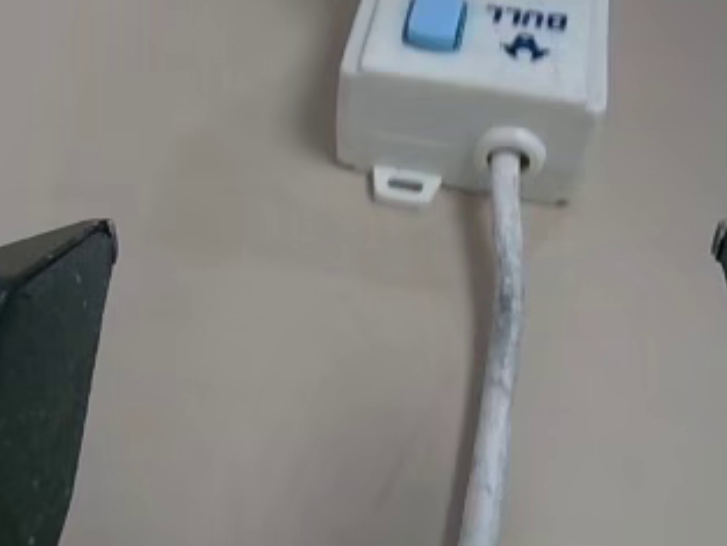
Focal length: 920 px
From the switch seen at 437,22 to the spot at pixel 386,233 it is 47 millimetres.
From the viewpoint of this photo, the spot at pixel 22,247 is 92 millimetres away.
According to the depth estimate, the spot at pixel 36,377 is 77 millimetres from the camera.
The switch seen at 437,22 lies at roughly 191 millimetres from the camera.
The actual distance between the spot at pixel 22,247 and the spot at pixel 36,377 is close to 20 millimetres.
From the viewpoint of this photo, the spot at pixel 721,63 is 236 millimetres away.
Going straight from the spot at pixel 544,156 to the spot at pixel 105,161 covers 99 millimetres.
